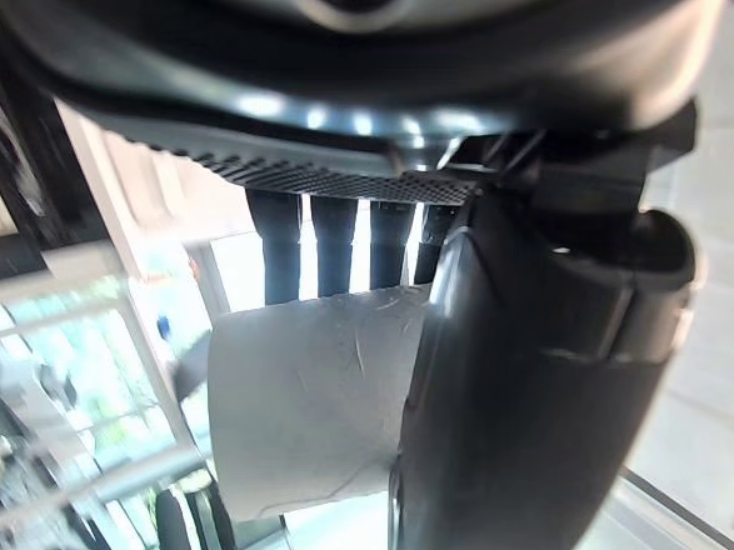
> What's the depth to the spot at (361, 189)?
About 9.4 centimetres.
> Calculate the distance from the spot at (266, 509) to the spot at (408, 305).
About 7.0 centimetres.
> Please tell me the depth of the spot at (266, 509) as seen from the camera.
About 10.5 centimetres.
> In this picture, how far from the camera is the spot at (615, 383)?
About 5.8 centimetres.
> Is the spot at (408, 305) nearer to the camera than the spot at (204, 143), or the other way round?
The spot at (204, 143).
